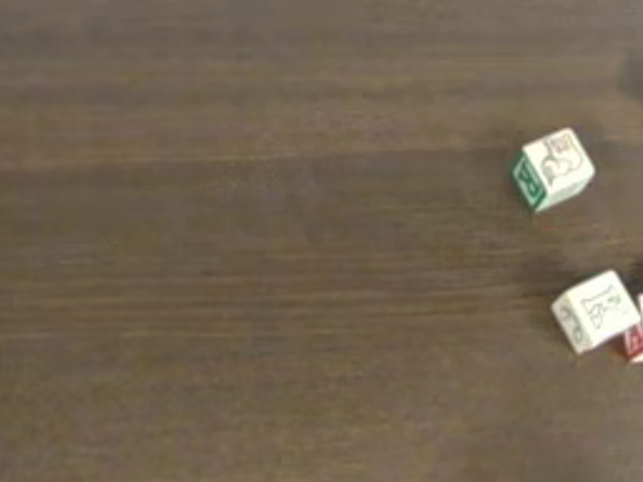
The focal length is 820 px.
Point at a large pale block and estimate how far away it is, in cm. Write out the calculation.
Position in the image: (594, 310)
Edge pixels: (564, 327), (629, 294)
Span in pixels = sqrt((629 - 564)^2 + (327 - 294)^2) = 73 px
True span: about 3.7 cm
Distance from the camera = focal length * true span / span in pixels = 820 * 3.7 / 73 = 41.6 cm
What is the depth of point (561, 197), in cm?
45.5
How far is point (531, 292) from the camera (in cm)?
45.2
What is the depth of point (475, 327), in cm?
44.4
